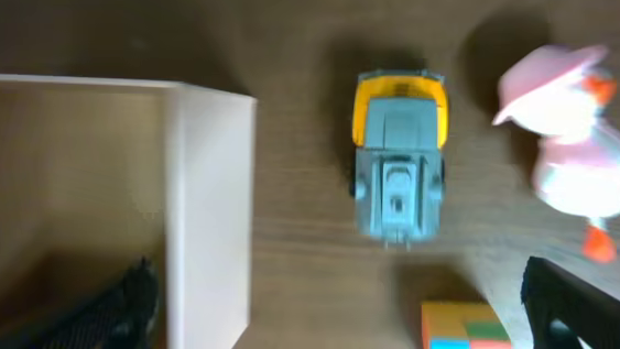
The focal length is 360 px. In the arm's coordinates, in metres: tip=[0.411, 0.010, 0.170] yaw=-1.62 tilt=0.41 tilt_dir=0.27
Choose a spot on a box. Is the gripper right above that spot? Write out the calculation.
Box: at (118, 155)
Spot straight below the gripper: (359, 201)
Offset right in the image ≈ -0.201 m
Offset up in the image ≈ 0.021 m
Image right, in the arm's axes = (cos(yaw), sin(yaw)) = (cos(-1.62), sin(-1.62)) = (-0.049, -0.999)
Image up, in the arm's axes = (-sin(yaw), cos(yaw)) = (0.999, -0.049)
Move = offset right * image right + offset up * image up = -0.201 * (-0.049, -0.999) + 0.021 * (0.999, -0.049) = (0.031, 0.200) m
New position = tip + move = (0.411, 0.010) + (0.031, 0.200) = (0.442, 0.210) m
Distance to move = sqrt(0.031^2 + 0.200^2) = 0.202 m
Lined up (within 0.02 m)? 0.202 >= 0.02, so no
